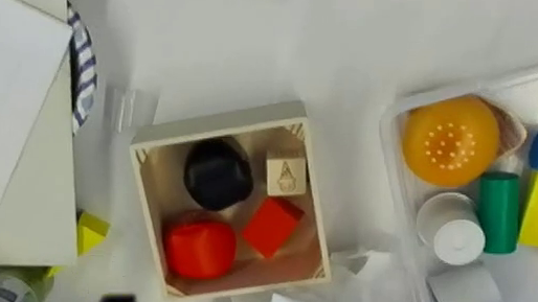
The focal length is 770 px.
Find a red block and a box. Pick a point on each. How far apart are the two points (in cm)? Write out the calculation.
Red block: at (275, 221), depth ≈ 60.9 cm
Box: at (270, 126), depth ≈ 57.0 cm
Difference in the image plane ≈ 7.0 cm
Depth difference = 60.9 − 57.0 = 3.9 cm
Distance = √(difference in the image plane² + depth difference²) = √(7.0² + 3.9²) = 8.0 cm
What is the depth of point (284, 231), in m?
0.61
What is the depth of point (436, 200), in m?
0.62
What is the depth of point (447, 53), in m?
0.59
